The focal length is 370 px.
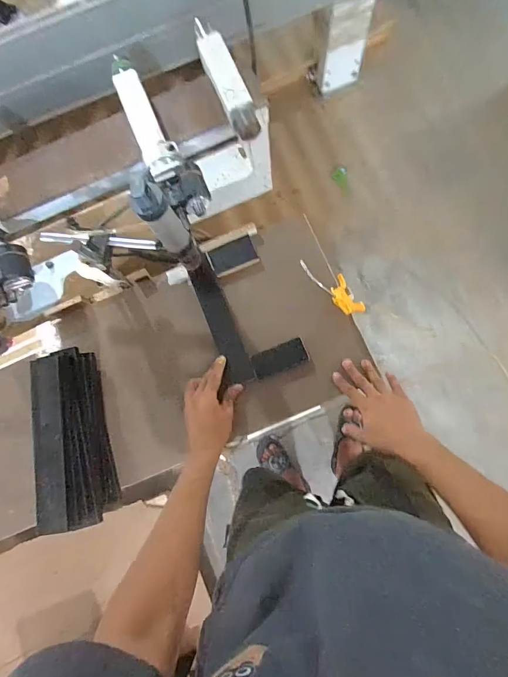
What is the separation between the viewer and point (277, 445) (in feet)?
5.090

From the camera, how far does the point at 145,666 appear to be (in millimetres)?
344

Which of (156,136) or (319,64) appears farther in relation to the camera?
(319,64)

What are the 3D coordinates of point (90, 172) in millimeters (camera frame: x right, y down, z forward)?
(-445, -452, 1005)

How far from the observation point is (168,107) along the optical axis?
938mm

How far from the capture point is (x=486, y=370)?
1573 millimetres

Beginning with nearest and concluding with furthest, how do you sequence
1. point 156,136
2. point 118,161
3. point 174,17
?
point 156,136, point 118,161, point 174,17

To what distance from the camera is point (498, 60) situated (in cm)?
164.5

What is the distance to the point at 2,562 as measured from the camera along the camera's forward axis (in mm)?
1472

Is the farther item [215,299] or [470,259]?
[470,259]

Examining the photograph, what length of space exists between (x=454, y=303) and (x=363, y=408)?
1.183 m

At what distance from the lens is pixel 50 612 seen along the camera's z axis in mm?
1423

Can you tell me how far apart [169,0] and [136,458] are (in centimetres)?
128.8

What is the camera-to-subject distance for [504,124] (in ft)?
5.592

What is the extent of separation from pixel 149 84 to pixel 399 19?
1.156 metres

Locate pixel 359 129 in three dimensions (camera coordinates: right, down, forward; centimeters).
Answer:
(52.6, -103.9, 183.1)

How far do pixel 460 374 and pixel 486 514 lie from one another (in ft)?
4.282

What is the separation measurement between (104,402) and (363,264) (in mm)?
1303

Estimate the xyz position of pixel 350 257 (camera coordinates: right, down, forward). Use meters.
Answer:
(0.441, -0.372, 1.685)

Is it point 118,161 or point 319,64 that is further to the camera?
point 319,64

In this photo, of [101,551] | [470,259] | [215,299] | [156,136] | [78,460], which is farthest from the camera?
[470,259]

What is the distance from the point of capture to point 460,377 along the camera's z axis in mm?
1595

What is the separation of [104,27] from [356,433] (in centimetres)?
130.5
